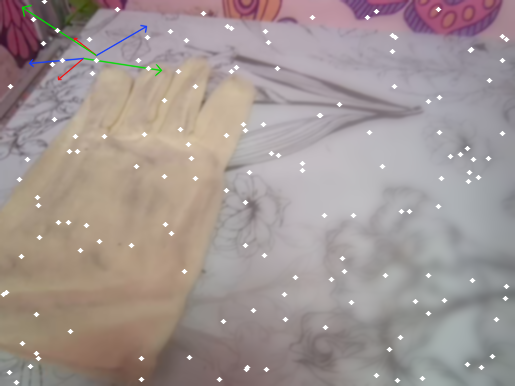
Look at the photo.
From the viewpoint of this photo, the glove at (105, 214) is 197 mm away.
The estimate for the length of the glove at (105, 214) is 242 mm.
